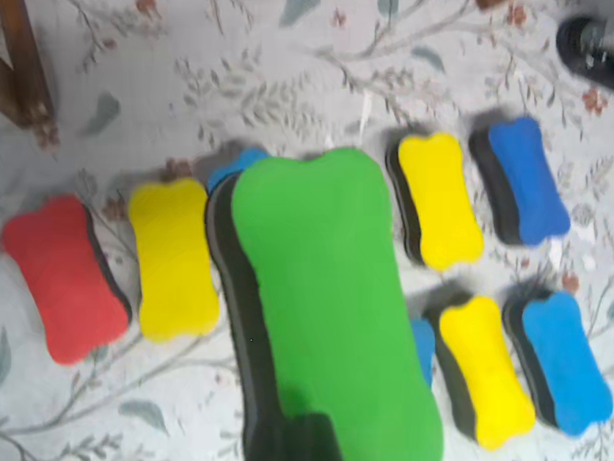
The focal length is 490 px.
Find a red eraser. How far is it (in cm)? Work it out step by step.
Position in the image: (48, 240)
Edges: (38, 211), (96, 346)
Span in the image = √((96 - 38)² + (346 - 211)²) = 147 px
Actual span ≈ 6.5 cm
Distance from the camera = focal length × actual span / span in the image = 490 × 6.5 / 147 = 21.7 cm
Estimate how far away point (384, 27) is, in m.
0.310
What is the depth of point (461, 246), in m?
0.273
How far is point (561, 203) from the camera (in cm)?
28.9
